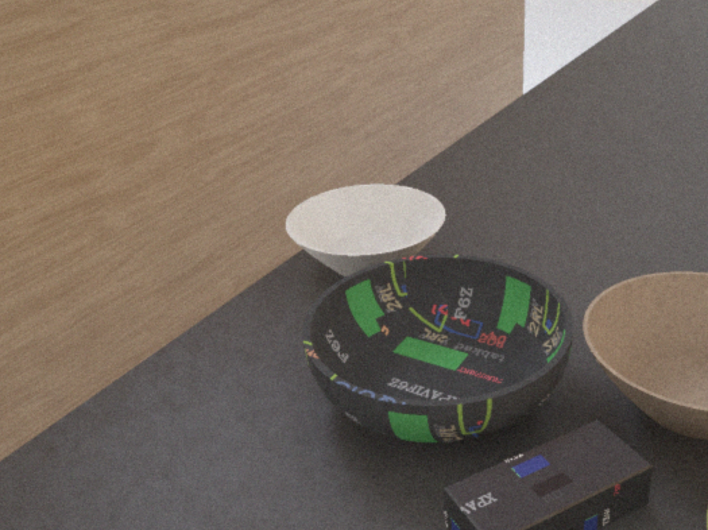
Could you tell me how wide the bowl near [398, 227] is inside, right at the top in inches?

about 3.9 in

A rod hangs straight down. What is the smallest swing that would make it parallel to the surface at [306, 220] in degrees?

about 38 deg

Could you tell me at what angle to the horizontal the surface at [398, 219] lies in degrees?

about 49 deg

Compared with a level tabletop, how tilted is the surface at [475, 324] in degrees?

about 41 deg

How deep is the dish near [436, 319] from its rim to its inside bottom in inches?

about 1.5 in

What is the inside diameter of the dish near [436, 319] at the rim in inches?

about 4.9 in

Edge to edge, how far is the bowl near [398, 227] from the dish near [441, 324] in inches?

about 0.9 in

